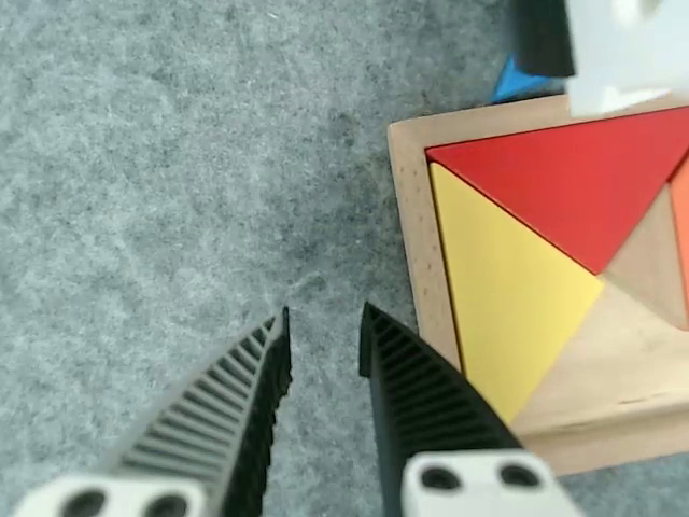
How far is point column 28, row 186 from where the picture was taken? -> 159 mm
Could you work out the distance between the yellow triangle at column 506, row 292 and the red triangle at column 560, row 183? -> 39 mm
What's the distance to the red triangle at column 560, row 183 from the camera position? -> 157 mm
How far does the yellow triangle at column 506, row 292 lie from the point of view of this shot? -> 156 mm
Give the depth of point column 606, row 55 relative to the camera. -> 83 mm
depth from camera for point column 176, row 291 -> 161 mm
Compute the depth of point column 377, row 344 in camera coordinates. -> 109 mm
